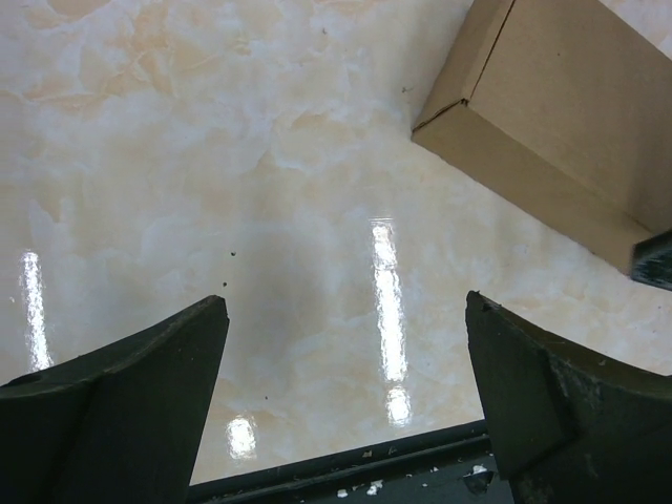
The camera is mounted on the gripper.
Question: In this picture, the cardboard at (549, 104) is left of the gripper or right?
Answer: right

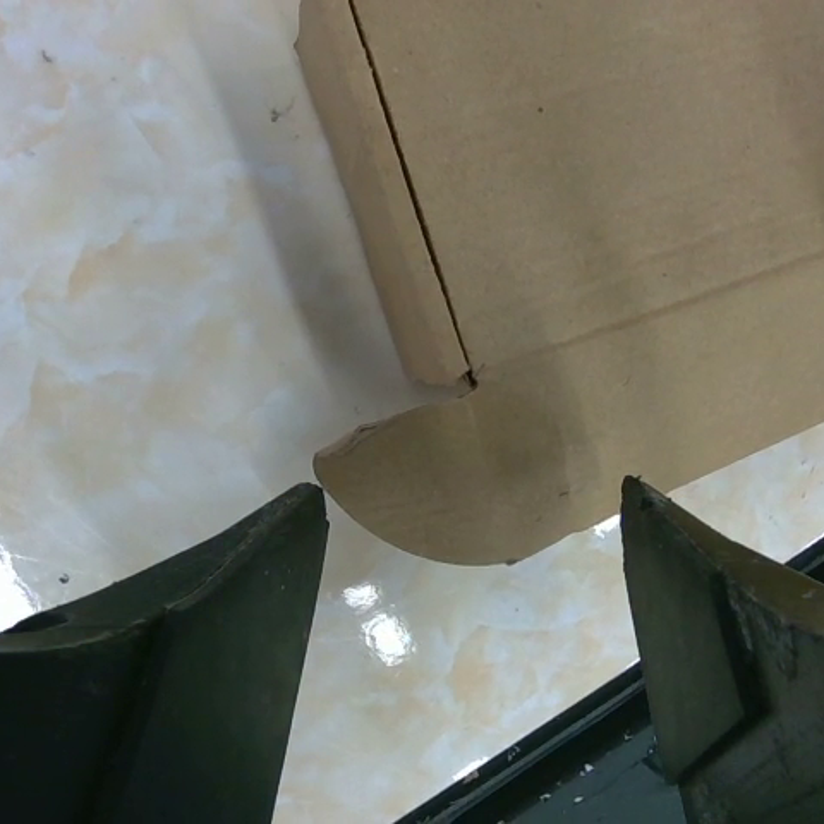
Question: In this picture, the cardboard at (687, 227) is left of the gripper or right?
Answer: right

